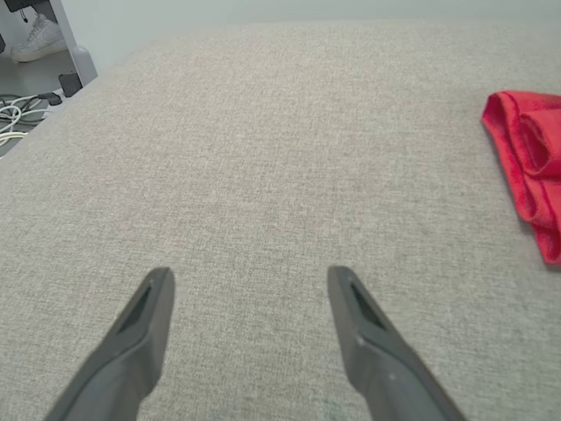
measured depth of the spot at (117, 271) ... 19 centimeters.
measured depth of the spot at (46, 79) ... 141 centimeters.
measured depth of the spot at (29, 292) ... 18 centimeters.
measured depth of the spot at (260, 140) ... 25 centimeters.
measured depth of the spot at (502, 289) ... 16 centimeters.
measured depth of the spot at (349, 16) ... 72 centimeters.
